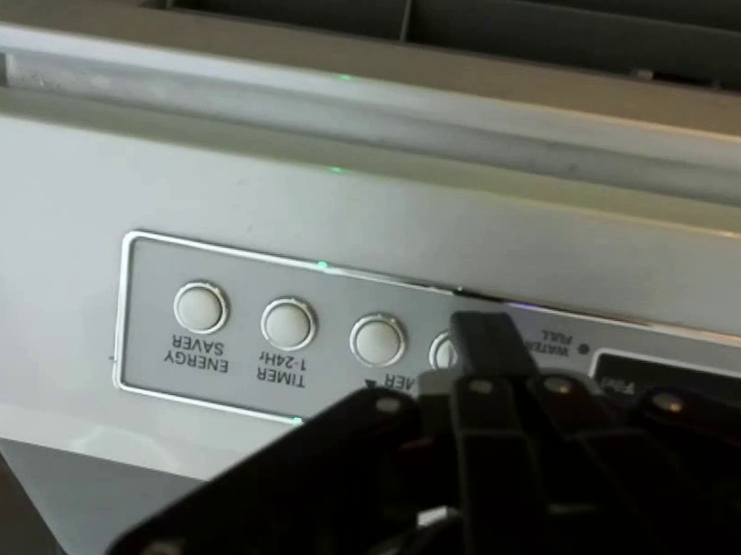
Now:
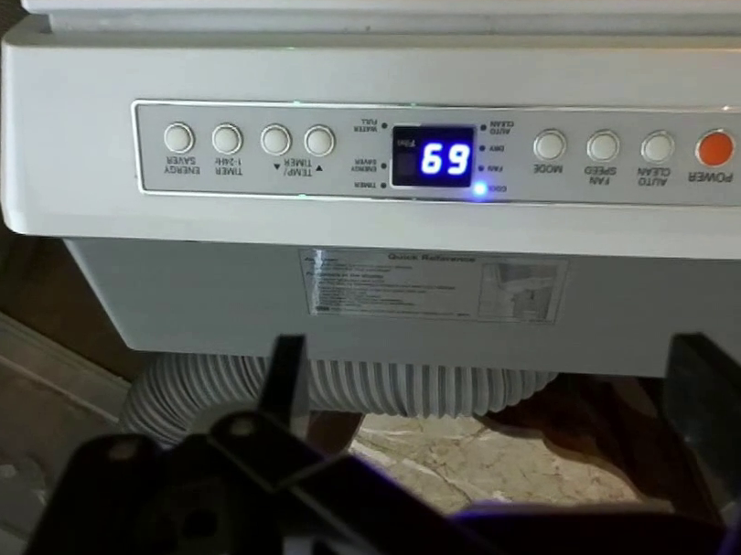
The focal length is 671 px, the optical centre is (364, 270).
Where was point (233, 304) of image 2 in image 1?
hidden
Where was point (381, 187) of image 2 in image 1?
hidden
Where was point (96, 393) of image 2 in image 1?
hidden
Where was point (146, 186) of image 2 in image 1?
[128, 378]
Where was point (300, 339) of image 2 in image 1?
on the gripper
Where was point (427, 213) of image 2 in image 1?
hidden
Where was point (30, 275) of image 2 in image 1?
out of view
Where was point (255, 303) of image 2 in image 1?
hidden
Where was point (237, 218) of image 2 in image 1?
hidden
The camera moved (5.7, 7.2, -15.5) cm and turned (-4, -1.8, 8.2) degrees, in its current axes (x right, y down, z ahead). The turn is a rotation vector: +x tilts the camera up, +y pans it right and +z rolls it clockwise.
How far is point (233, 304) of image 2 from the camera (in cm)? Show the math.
Match in image 1: hidden, so can't triangulate
Depth ≈ 43.0 cm
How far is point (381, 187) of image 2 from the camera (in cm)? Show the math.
Match in image 1: hidden, so can't triangulate
Depth ≈ 34.6 cm
